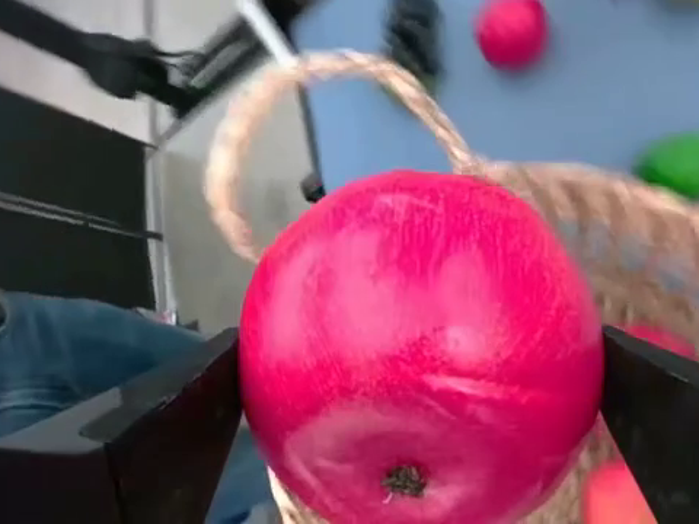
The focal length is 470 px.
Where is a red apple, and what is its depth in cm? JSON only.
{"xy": [421, 361], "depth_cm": 7.6}
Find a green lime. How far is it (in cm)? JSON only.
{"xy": [690, 162], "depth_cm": 33.2}
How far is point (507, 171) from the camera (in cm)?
25.3
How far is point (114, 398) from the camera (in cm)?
7.0
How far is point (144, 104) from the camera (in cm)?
258.2
